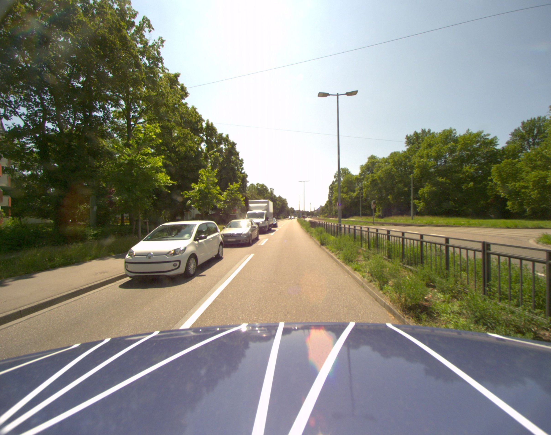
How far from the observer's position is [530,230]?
17.2 metres

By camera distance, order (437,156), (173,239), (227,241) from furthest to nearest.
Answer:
(437,156)
(227,241)
(173,239)

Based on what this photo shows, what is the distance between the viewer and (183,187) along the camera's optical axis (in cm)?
2538

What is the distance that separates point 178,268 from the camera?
509 centimetres

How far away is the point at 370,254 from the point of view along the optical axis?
21.7ft

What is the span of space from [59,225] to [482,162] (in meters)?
80.2

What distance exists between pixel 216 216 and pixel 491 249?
33.6 m

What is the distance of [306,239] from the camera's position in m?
14.1

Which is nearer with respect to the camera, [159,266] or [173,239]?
[159,266]

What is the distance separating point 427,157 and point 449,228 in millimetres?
44898

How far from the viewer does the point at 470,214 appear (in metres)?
51.5

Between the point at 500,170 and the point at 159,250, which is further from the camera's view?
the point at 500,170

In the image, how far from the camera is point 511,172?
113 feet

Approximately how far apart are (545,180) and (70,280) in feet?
173

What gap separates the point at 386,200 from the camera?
65.1 metres

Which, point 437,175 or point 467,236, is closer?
point 467,236

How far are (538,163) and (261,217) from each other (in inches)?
1893

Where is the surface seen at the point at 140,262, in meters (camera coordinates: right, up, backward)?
(-3.19, -1.07, -5.06)

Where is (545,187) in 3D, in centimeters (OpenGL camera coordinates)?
(4075, 447, -3009)

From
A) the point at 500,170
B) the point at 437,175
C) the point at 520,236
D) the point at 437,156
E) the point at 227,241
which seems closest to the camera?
the point at 227,241

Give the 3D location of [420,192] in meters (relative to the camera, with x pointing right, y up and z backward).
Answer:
(37.46, 6.33, -52.40)

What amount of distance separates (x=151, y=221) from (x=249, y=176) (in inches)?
1062

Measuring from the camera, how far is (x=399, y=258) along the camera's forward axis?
5577mm
